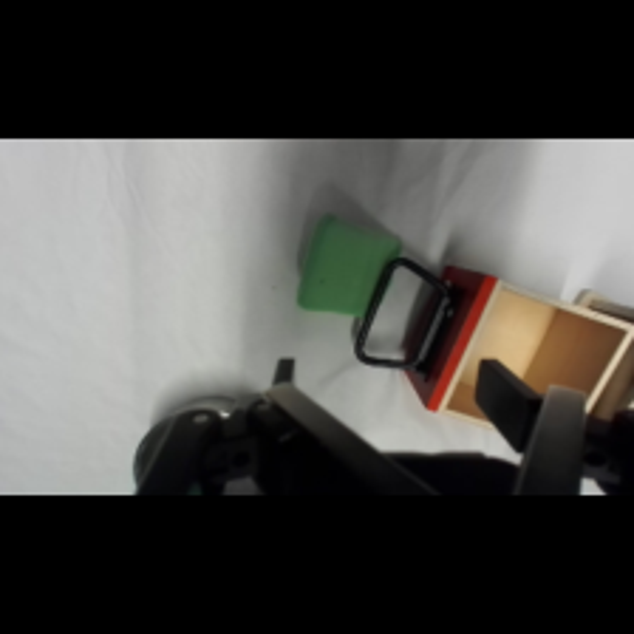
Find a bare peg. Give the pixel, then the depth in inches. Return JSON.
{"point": null, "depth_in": null}
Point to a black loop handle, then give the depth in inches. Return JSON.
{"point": [400, 312], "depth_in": 13.8}
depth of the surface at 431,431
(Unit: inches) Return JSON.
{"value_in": 15.4}
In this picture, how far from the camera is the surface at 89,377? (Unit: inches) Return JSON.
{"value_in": 13.8}
